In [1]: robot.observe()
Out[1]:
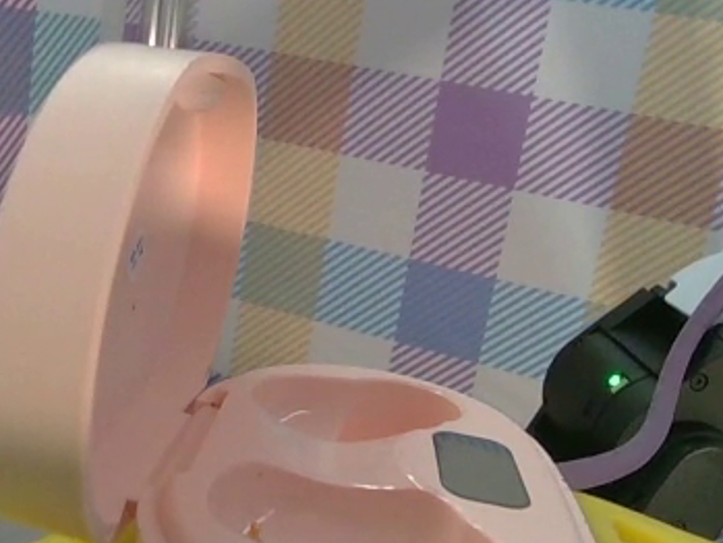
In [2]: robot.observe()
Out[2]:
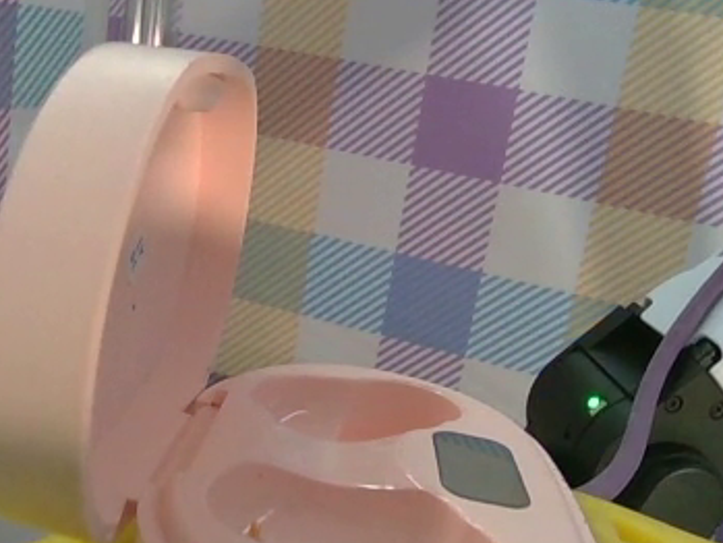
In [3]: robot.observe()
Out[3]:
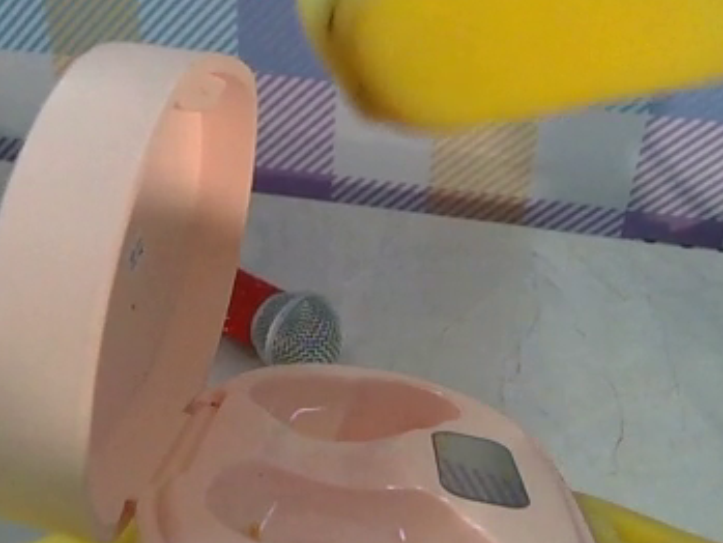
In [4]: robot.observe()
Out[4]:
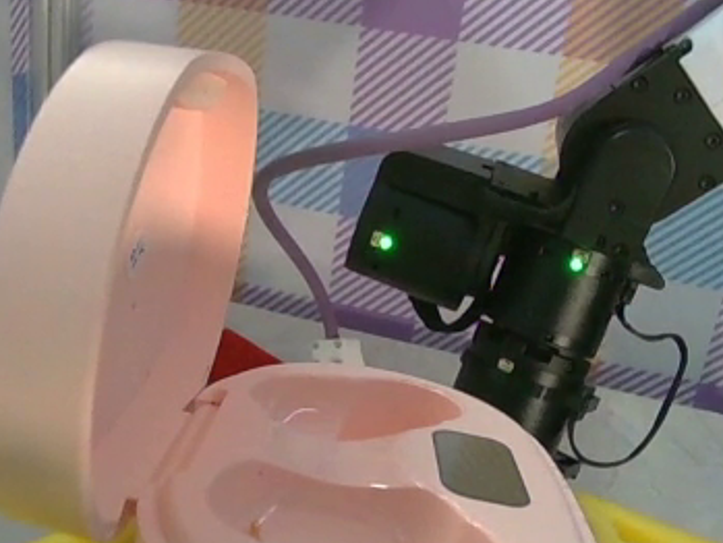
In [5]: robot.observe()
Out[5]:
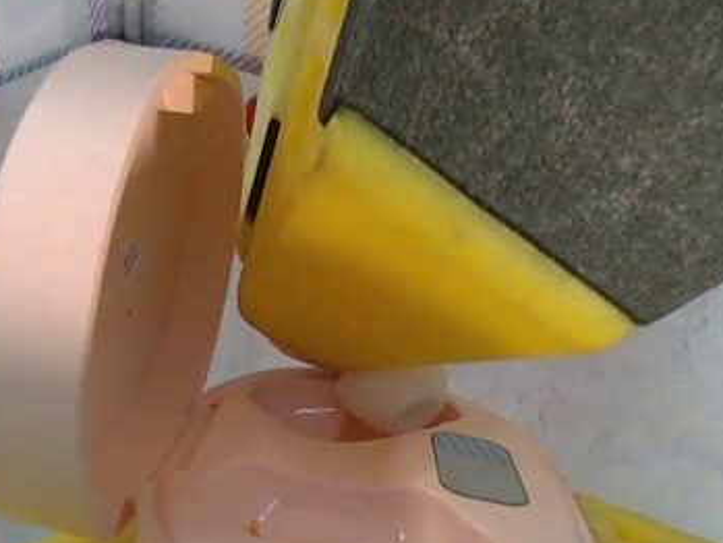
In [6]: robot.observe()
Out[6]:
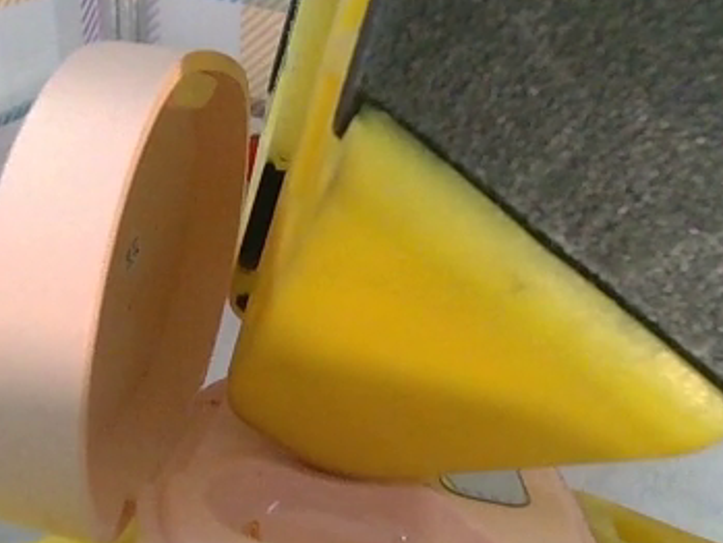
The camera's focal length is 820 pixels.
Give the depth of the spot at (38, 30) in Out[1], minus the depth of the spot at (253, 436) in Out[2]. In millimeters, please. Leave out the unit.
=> 603
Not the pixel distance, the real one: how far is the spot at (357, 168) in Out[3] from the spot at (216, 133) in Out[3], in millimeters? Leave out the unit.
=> 658
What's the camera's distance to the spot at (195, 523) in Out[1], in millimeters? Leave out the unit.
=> 64
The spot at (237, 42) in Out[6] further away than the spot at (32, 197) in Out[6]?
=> Yes
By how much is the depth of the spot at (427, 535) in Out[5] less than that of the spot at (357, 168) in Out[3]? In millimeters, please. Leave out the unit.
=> 672
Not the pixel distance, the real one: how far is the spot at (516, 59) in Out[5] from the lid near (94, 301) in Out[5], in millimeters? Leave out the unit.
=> 35
